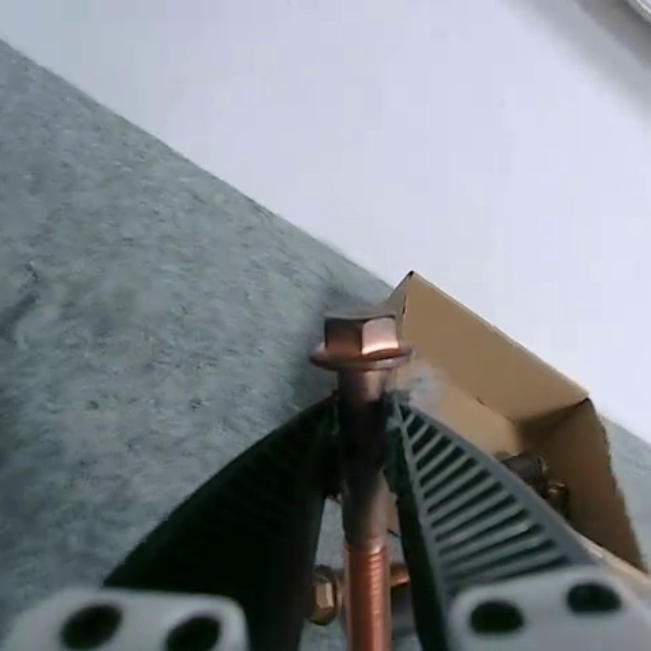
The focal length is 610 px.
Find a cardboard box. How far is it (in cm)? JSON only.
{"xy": [498, 393], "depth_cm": 40.6}
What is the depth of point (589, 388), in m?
0.52
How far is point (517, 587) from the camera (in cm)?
7.9
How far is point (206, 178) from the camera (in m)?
0.42
